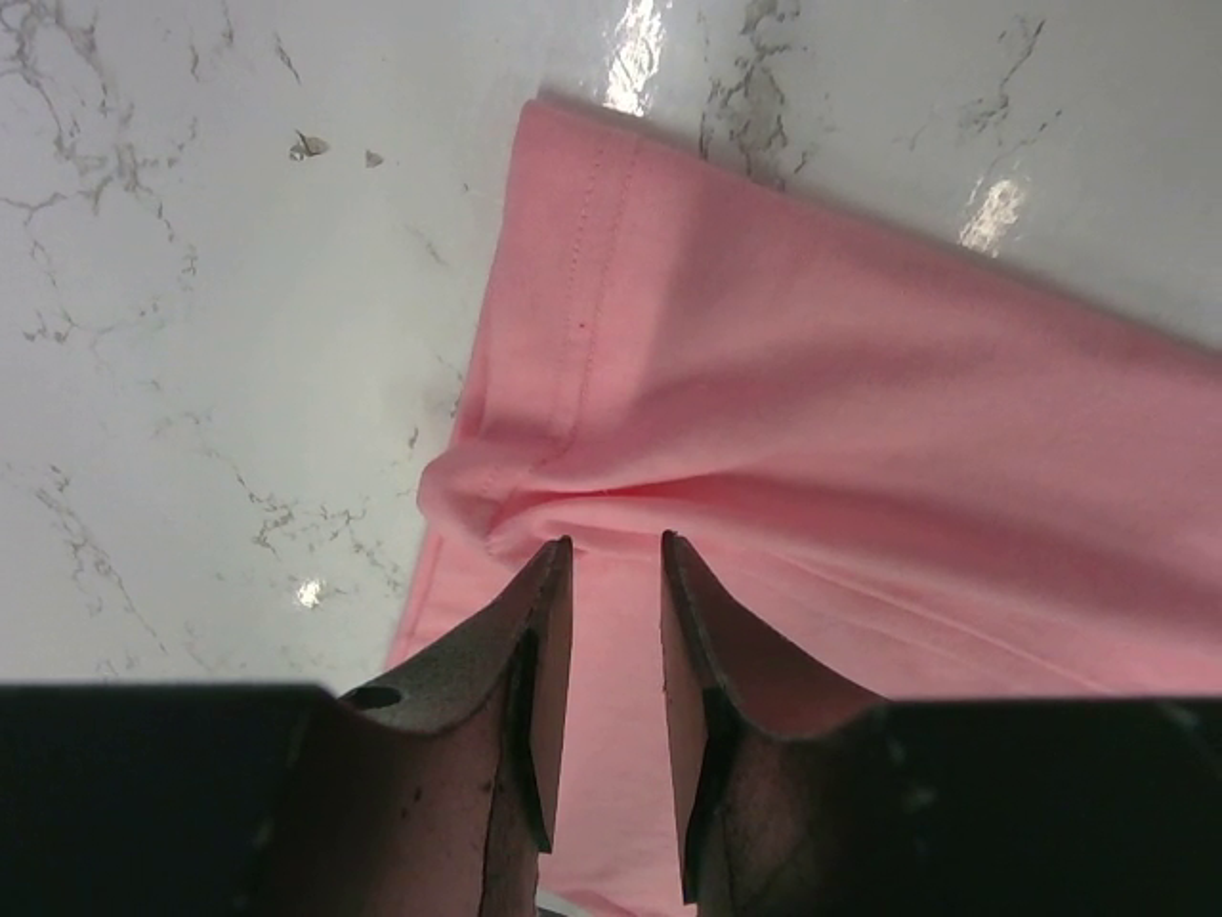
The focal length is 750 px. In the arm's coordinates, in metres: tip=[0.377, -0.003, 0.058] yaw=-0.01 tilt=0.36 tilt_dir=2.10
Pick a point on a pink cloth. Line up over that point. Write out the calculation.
Pink cloth: pixel (940, 467)
Where the gripper would land: (638, 473)
Offset right in the image: about 0.069 m
Offset up in the image: about 0.001 m
Image right, in the arm's axes = (cos(yaw), sin(yaw)) = (cos(-0.01), sin(-0.01)) = (1.000, -0.010)
Image up, in the arm's axes = (-sin(yaw), cos(yaw)) = (0.010, 1.000)
Move = offset right * image right + offset up * image up = 0.069 * (1.000, -0.010) + 0.001 * (0.010, 1.000) = (0.069, 0.000) m
Goal = tip + move = (0.377, -0.003) + (0.069, 0.000) = (0.446, -0.003) m
Distance to move = sqrt(0.069^2 + 0.000^2) = 0.069 m
Already lined up (within 0.02 m)? 0.069 >= 0.02, so no
